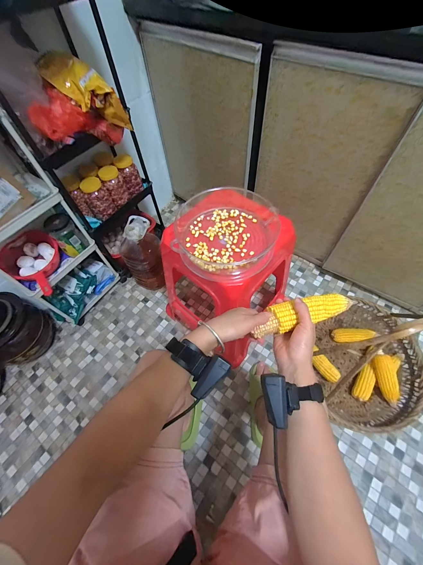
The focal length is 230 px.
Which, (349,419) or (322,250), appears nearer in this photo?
(349,419)

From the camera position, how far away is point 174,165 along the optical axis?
123.1 cm

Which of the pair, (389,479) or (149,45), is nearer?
(389,479)

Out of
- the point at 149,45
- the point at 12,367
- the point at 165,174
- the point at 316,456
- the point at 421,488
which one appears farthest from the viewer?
the point at 165,174

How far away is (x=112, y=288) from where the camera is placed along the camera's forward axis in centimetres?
110.7

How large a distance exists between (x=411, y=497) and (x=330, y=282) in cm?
74.4

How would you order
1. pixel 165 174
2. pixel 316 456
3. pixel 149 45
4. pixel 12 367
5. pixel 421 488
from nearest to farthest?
pixel 316 456 < pixel 421 488 < pixel 149 45 < pixel 12 367 < pixel 165 174

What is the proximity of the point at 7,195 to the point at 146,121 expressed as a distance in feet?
2.26

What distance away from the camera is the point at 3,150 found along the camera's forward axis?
0.68 metres

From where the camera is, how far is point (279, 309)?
1.406 feet

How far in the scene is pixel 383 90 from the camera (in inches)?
21.92

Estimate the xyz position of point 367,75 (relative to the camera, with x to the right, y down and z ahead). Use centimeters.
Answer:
(37.1, -49.2, 55.7)

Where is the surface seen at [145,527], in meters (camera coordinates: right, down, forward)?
(-0.089, 0.330, 0.316)

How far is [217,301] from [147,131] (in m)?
0.93

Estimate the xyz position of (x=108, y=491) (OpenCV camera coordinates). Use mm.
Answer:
(-127, 256, 287)

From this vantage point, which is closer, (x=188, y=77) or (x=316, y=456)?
(x=316, y=456)

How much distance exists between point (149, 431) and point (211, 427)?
58.0 centimetres

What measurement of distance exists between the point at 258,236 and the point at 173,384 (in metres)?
0.43

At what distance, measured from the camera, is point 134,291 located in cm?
111.1

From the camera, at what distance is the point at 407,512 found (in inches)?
26.70

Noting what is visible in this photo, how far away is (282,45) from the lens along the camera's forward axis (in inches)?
24.02

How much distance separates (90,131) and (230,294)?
0.62 m

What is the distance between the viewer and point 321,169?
0.77 meters
